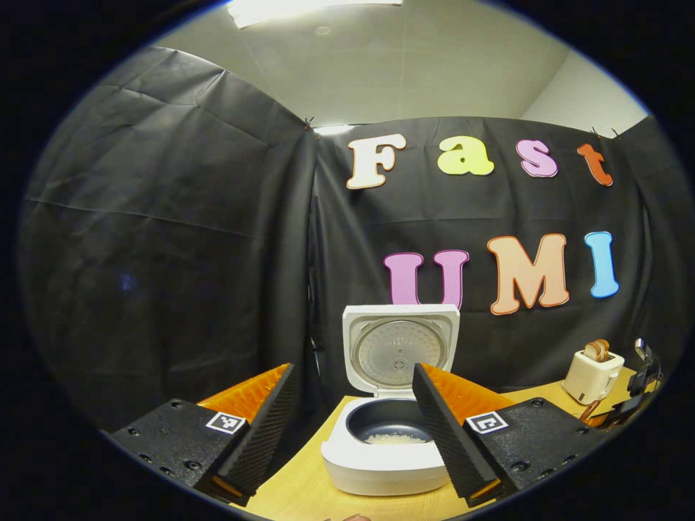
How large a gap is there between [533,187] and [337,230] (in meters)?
0.830

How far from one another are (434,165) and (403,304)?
2.097ft

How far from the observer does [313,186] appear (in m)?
0.967

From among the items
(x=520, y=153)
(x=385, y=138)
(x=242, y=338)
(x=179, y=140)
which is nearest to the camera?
(x=179, y=140)

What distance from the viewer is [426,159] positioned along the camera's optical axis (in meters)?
0.843

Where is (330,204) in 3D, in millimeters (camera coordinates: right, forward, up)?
(-72, 943, 267)

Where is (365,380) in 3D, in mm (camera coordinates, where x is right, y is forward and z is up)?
(40, 463, -311)

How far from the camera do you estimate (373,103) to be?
140.9 cm

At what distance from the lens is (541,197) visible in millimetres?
622

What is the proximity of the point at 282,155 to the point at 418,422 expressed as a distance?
1079 mm

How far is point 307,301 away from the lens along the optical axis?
2.827 ft

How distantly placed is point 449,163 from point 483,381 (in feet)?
3.197

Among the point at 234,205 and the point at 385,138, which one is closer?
the point at 234,205

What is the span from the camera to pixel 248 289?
61.8 cm

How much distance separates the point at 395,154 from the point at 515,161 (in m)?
0.527

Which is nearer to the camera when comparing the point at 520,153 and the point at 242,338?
the point at 242,338

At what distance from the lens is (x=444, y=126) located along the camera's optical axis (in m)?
0.831

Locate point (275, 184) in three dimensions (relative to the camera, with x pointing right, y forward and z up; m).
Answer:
(-0.263, 0.772, 0.311)

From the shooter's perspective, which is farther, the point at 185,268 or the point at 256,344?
the point at 256,344

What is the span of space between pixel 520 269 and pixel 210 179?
3.237 ft

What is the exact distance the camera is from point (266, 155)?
0.717m

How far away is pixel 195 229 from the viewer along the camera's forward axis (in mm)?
461

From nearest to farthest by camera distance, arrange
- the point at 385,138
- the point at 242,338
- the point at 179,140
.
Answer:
the point at 179,140 < the point at 242,338 < the point at 385,138
